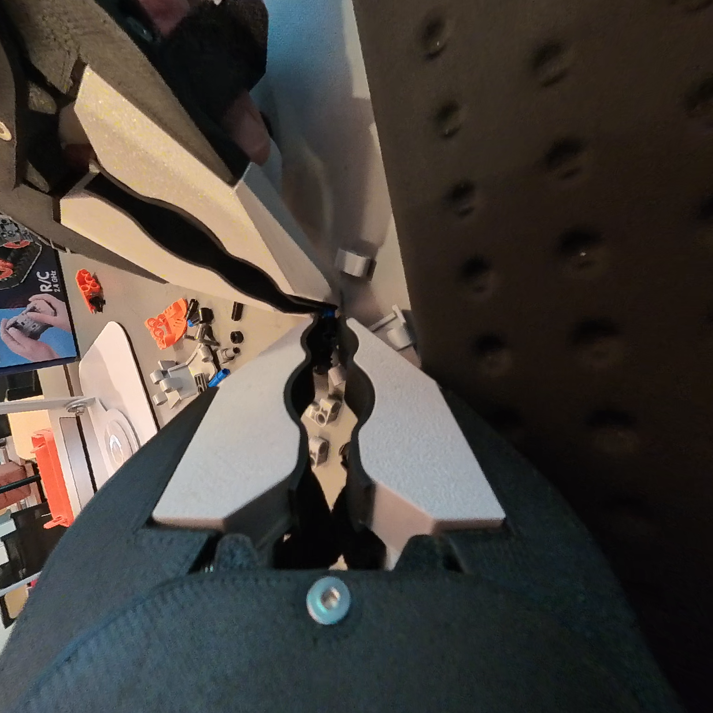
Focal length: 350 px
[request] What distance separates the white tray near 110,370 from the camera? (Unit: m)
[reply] ~0.331 meters
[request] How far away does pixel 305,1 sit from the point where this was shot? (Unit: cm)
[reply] ~14.1 centimeters
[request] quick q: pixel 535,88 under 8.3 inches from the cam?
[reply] yes
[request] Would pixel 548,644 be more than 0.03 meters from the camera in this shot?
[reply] yes
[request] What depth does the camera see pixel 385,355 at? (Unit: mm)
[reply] ~107 millimeters
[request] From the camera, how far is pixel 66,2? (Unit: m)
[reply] ~0.069 meters
